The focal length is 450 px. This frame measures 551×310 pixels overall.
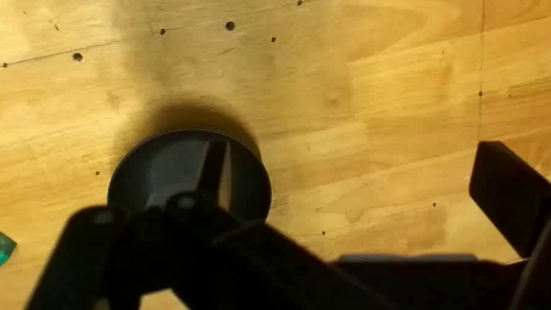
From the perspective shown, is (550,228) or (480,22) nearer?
(550,228)

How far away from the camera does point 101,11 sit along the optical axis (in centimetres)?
44.0

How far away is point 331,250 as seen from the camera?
0.607 meters

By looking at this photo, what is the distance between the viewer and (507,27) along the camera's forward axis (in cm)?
51.4

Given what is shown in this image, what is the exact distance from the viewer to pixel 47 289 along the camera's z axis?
85mm

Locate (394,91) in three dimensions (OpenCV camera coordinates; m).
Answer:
(0.140, -0.075, 0.525)

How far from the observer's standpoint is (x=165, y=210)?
0.112 metres

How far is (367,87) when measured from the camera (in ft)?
1.697

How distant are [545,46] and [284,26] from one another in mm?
317

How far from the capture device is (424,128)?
0.551 metres

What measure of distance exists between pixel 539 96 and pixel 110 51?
0.510m

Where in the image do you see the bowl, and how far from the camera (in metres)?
[173, 164], 0.509 metres

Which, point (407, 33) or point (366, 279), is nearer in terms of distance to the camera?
point (366, 279)

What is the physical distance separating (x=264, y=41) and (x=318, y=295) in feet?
1.401

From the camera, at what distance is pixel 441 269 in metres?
0.094

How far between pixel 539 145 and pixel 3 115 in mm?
643

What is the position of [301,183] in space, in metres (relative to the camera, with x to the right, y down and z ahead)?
(0.032, 0.035, 0.556)

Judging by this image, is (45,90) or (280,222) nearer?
(45,90)
